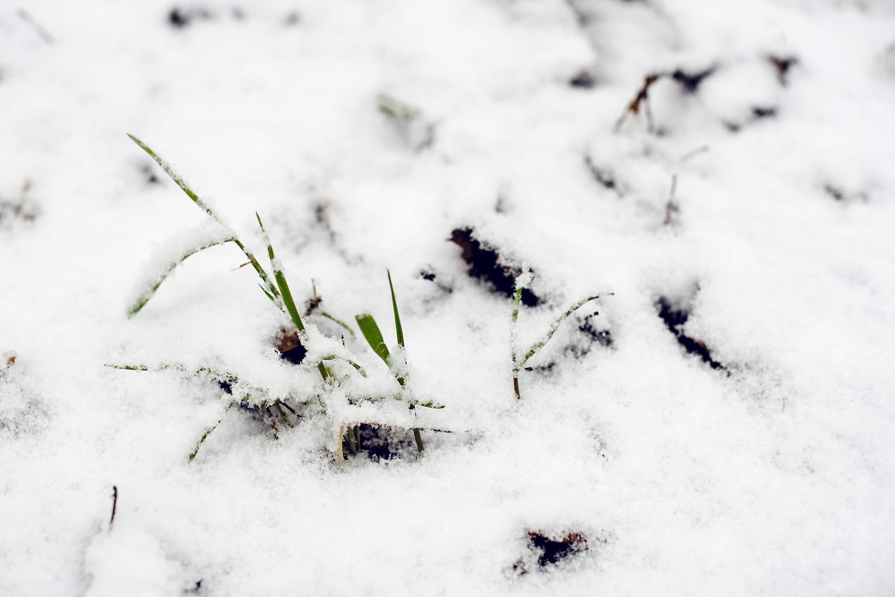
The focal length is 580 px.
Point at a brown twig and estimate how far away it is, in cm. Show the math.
Location: (641, 102)
Endpoints: (617, 132), (658, 72)
Span in the image = sqrt((658 - 617)^2 + (132 - 72)^2) = 73 px
Actual span ≈ 3.5 cm
Depth = focal length * actual span / span in the image = 580 * 3.5 / 73 = 27.8 cm
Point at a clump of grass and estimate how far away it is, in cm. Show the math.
Location: (289, 309)
Endpoints: (128, 134), (420, 446)
Span in the image = sqrt((420 - 128)^2 + (446 - 134)^2) = 427 px
Actual span ≈ 14.1 cm
Depth = focal length * actual span / span in the image = 580 * 14.1 / 427 = 19.2 cm
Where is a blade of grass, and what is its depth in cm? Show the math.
Location: (206, 211)
Endpoints: (129, 133), (277, 294)
Span in the image = sqrt((277 - 129)^2 + (294 - 133)^2) = 219 px
Actual span ≈ 6.9 cm
Depth = focal length * actual span / span in the image = 580 * 6.9 / 219 = 18.3 cm
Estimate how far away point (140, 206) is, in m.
0.25
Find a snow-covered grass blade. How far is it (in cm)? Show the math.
Location: (543, 338)
Endpoints: (513, 391), (586, 296)
Span in the image = sqrt((586 - 513)^2 + (391 - 296)^2) = 120 px
Actual span ≈ 4.1 cm
Depth = focal length * actual span / span in the image = 580 * 4.1 / 120 = 19.8 cm
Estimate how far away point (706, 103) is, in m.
0.30
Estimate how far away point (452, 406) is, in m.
0.20
